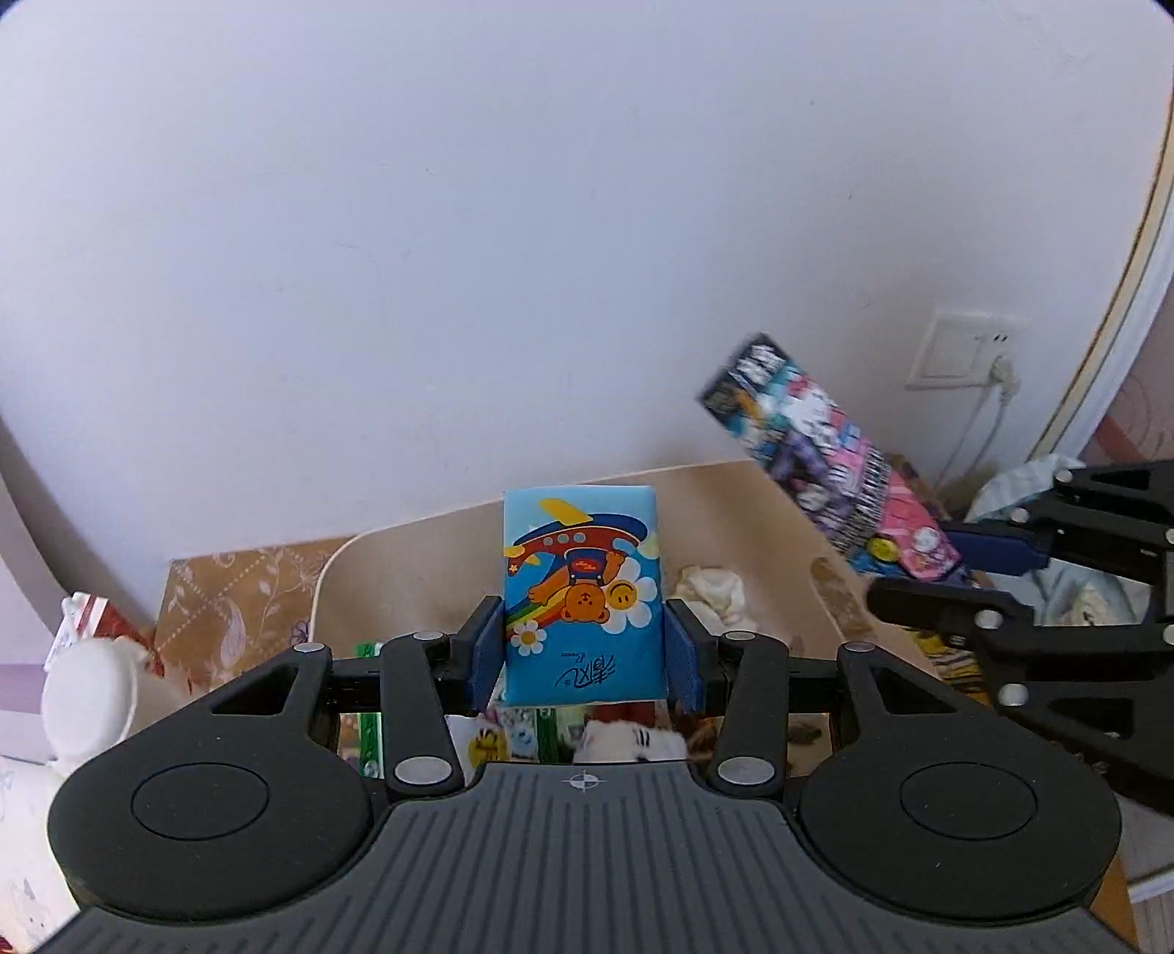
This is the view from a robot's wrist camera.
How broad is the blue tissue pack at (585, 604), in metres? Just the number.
0.040
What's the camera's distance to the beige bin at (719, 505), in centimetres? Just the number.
33.5
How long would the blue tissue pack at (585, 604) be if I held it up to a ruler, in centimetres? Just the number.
5.7
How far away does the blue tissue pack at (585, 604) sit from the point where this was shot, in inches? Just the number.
5.3
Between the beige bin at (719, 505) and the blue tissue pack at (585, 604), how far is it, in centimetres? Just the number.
21.7
